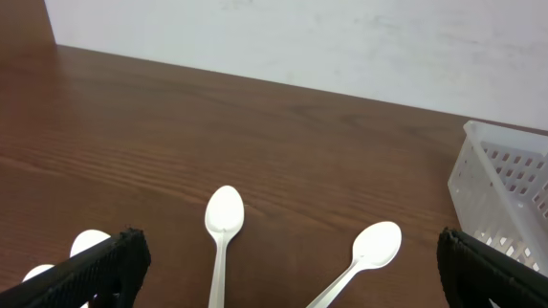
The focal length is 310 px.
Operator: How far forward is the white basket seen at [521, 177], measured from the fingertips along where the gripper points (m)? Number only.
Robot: 0.252
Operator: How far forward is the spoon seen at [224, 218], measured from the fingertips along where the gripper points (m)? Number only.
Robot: 0.165
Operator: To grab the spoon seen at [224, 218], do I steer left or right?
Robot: left
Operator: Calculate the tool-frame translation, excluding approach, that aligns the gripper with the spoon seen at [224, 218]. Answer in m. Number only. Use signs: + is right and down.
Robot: -0.063, +0.133
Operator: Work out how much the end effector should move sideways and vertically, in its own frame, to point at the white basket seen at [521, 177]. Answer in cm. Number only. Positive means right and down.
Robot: +28.9, +14.2
